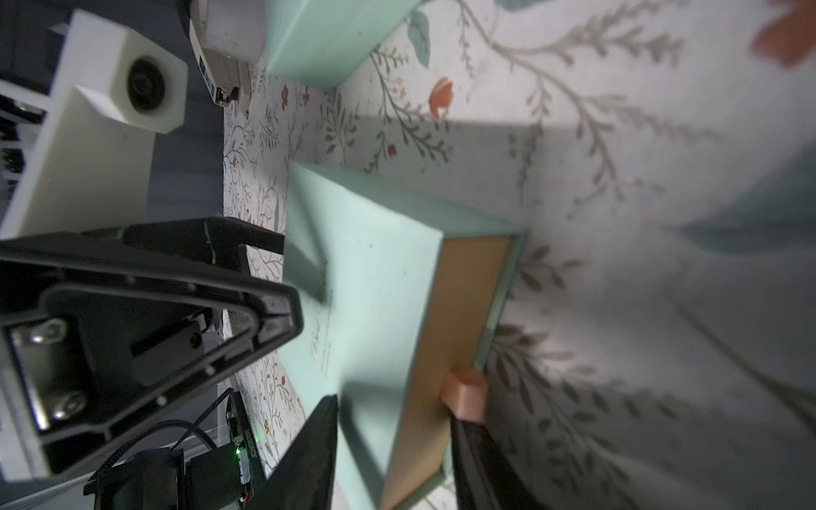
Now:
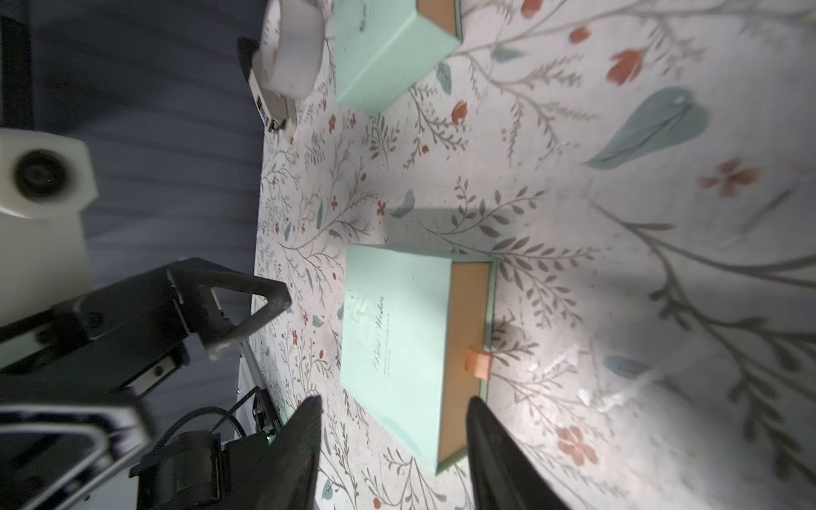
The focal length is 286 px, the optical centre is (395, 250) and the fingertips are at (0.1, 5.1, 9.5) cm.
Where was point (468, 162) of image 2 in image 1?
[453, 183]
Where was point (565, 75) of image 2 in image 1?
[644, 38]
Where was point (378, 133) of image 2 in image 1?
[334, 117]
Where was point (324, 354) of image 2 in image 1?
[286, 381]
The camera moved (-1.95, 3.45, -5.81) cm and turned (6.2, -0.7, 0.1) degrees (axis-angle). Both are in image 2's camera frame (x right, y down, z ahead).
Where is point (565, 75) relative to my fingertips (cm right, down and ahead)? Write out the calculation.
Same point in image 1: (644, 38)
Lens distortion: small
Without the rotation = (644, 38) rotated by (-6.2, 0.7, -0.1) degrees = (632, 80)
Disparity in x = 632 - 565 = 67 px
Pixels from centre = 632 - 395 = 237 px
Depth = (focal length · move right - pixels from centre · move ahead) / disparity = (286 · (-1.95) - 237 · (-5.81)) / 67 = (-557.7 - (-1376.97)) / 67 = 819.27 / 67 = 12.2 cm
Right of the camera ≈ 7.2 cm
Down from the camera ≈ -6.9 cm
From the fingertips = (right, down, depth) - fingertips = (7.2, -6.9, 12.2) - (0.1, 5.1, 9.5) = (7.1, -12.0, 2.7) cm
Is that point where the fingertips would close? no
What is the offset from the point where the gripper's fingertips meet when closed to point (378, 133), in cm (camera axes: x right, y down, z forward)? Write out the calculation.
Same point in image 1: (334, 117)
Lens distortion: small
Without the rotation = (334, 117) rotated by (-6.2, 0.7, -0.1) degrees = (340, 153)
Disparity in x = 340 - 378 = -38 px
Pixels from centre = 340 - 395 = -55 px
Depth = (focal length · move right - pixels from centre · move ahead) / disparity = (286 · (-1.95) - (-55) · (-5.81)) / (-38) = (-557.7 - 319.55) / (-38) = -877.25 / (-38) = 23.1 cm
Right of the camera ≈ -1.4 cm
Down from the camera ≈ -8.8 cm
From the fingertips = (right, down, depth) - fingertips = (-1.4, -8.8, 23.1) - (0.1, 5.1, 9.5) = (-1.5, -13.9, 13.6) cm
Is that point where the fingertips would close? no
